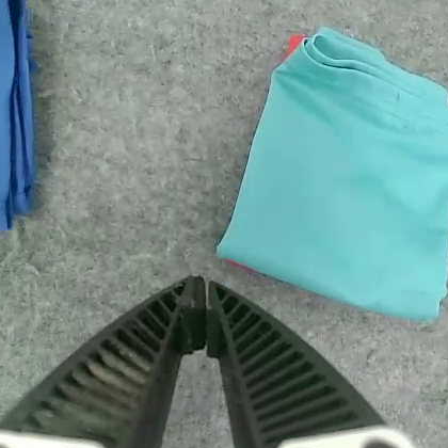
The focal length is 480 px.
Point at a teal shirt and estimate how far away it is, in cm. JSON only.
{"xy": [360, 154], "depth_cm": 31.0}
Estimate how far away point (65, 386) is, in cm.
8.9
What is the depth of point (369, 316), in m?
0.332
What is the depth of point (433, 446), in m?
0.326
